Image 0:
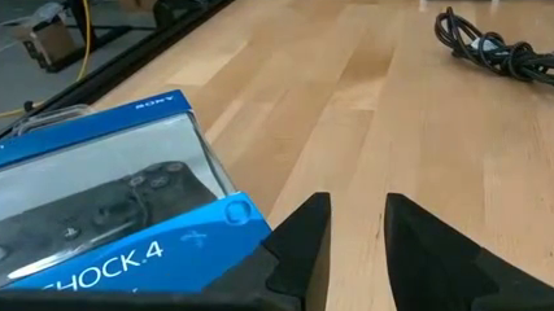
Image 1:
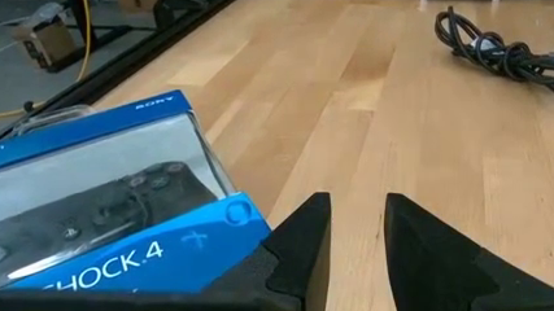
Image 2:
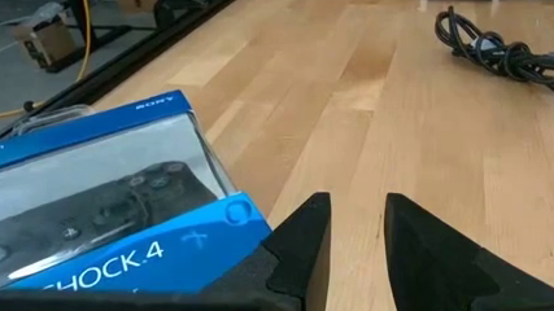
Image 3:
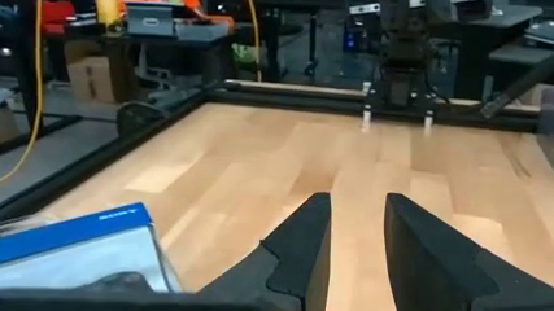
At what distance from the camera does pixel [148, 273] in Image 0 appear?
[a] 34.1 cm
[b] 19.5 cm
b
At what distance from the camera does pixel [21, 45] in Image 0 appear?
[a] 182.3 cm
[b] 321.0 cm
b
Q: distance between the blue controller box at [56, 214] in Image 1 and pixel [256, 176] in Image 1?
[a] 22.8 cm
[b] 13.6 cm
b
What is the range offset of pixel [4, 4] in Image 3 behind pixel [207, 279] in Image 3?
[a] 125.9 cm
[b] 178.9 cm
b
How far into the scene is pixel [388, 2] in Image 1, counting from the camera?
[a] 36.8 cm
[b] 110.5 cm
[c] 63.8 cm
c
